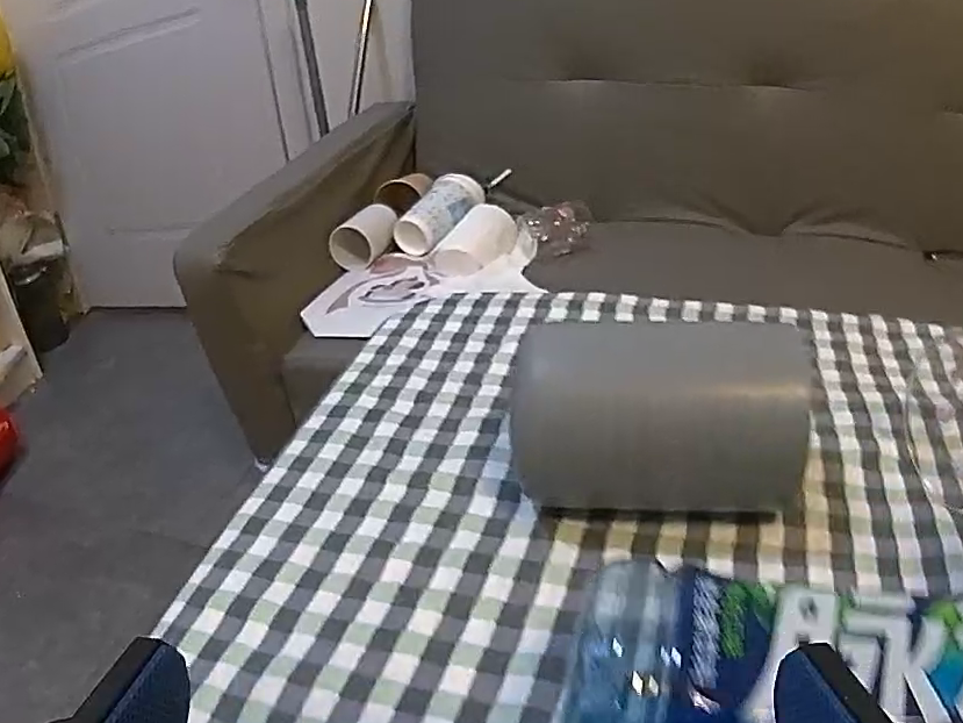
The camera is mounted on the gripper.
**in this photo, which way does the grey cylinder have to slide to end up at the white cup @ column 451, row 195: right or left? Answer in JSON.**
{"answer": "left"}

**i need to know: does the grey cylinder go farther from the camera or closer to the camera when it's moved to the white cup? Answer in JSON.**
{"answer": "farther"}

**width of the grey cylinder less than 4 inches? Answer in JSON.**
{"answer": true}

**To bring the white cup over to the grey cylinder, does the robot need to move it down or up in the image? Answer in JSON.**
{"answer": "down"}

